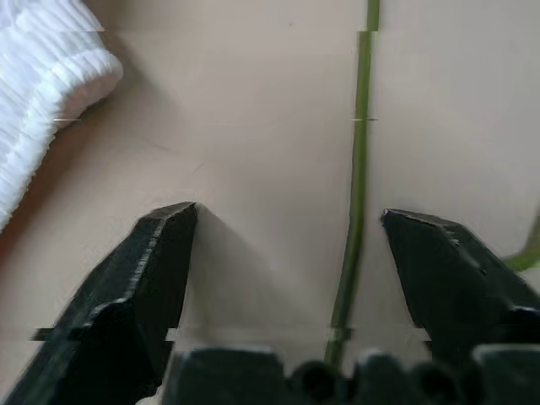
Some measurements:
Query: Checking: how far is the point at (411, 71) from my camera right now (cm)?
Result: 11.2
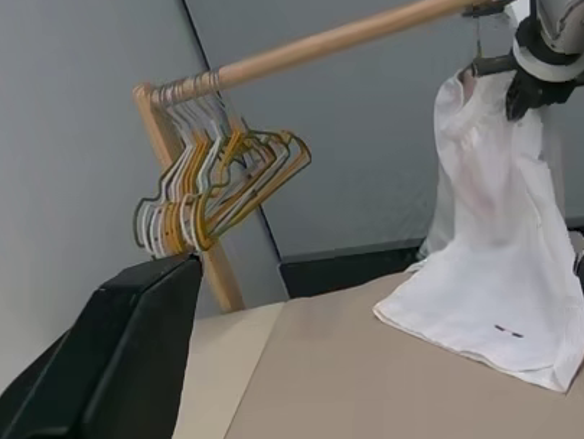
Query: Checking: how far is the white shorts near (493, 267) from my camera right now (cm)?
Result: 62.5
